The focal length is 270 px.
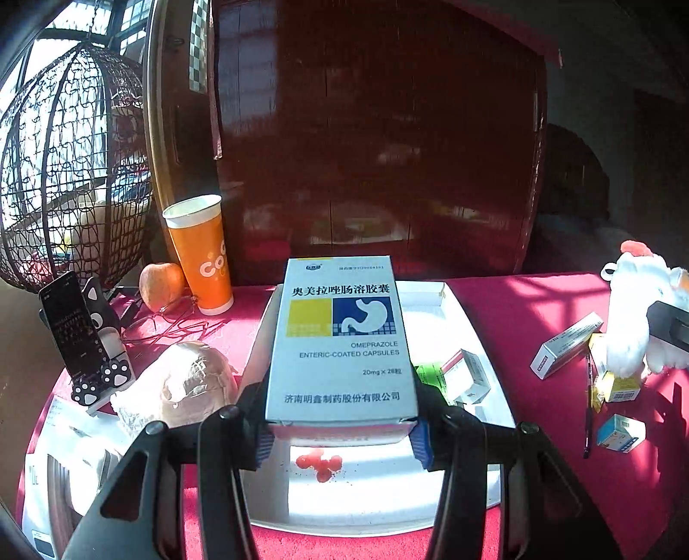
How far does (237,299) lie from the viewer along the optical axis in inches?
16.28

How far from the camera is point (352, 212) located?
1.281 feet

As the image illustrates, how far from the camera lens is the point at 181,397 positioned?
7.31 inches

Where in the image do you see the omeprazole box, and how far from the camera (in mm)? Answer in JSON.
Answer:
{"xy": [340, 340], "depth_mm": 96}

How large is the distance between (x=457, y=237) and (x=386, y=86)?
271 mm

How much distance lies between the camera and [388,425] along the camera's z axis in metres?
0.077

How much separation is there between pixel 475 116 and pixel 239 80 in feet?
1.150

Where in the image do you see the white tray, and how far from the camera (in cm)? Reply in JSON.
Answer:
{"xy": [465, 327], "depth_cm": 30.5}

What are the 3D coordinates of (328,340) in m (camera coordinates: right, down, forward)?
(-0.005, 0.018, 0.096)

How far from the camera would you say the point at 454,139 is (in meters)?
0.326

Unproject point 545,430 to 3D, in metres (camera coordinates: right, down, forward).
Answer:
(0.226, 0.154, 0.198)

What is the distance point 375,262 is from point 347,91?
307 millimetres

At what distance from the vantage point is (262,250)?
41.6 cm

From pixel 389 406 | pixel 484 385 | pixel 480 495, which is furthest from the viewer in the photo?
pixel 484 385

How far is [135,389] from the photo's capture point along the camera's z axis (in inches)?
7.42

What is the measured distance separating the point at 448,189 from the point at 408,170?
0.073 metres

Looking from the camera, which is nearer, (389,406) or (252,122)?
(389,406)

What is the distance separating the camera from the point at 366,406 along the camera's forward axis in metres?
0.079

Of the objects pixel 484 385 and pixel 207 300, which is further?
pixel 207 300
